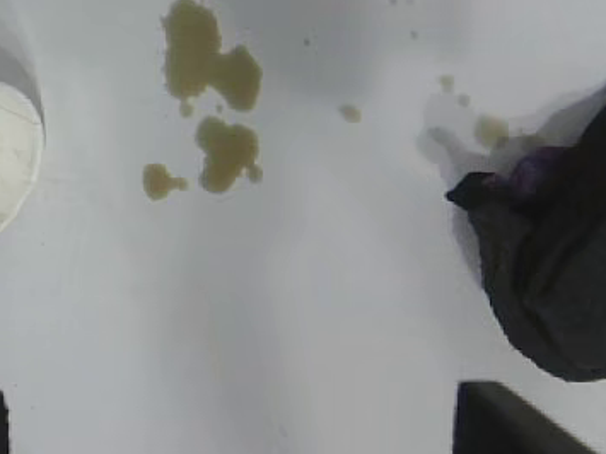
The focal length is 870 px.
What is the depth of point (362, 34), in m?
0.32
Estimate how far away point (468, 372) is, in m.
0.33
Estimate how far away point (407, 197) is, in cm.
32.5
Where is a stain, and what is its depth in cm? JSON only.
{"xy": [229, 144], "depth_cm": 35.3}
